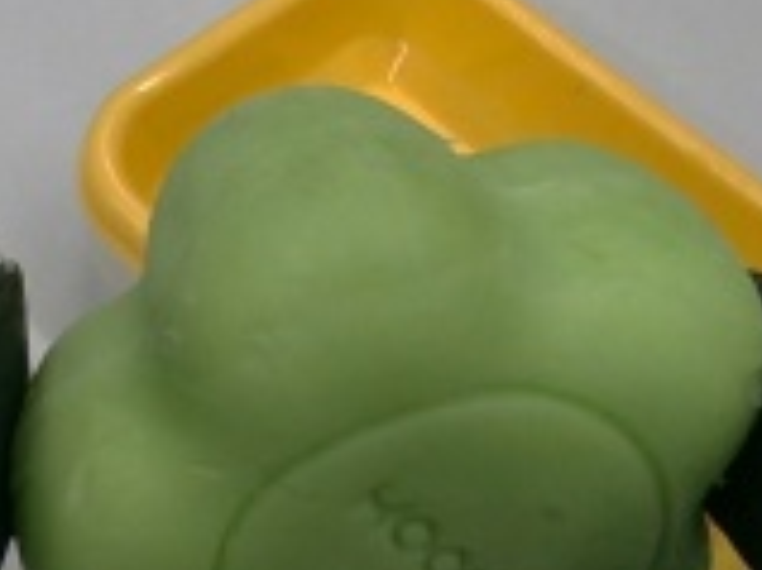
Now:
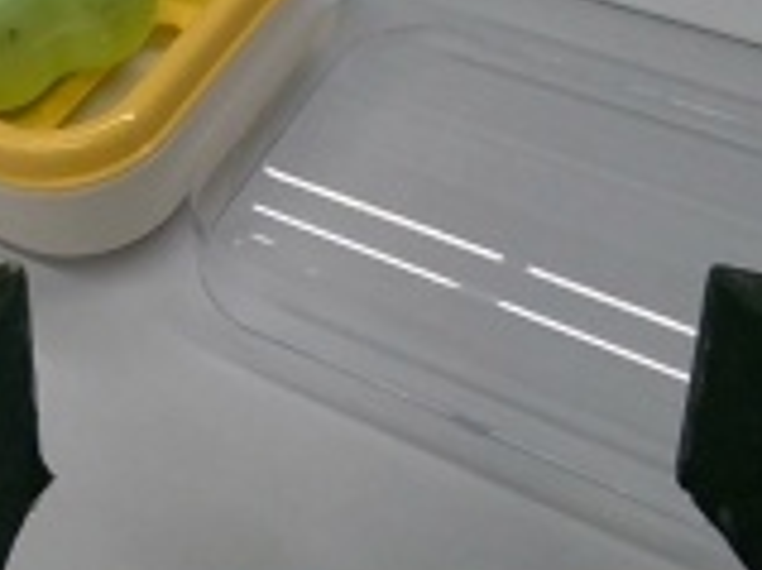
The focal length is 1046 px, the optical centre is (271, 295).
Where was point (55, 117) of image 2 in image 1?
hidden
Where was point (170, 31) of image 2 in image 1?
hidden
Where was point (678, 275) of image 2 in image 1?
out of view
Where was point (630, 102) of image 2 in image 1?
out of view
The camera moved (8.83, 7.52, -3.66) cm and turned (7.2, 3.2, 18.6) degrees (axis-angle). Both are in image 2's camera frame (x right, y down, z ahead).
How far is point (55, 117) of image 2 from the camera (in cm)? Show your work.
Same point in image 1: hidden, so can't triangulate
Depth by eye ~ 22.1 cm
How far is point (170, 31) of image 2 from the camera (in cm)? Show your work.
Same point in image 1: hidden, so can't triangulate
Depth by eye ~ 24.0 cm
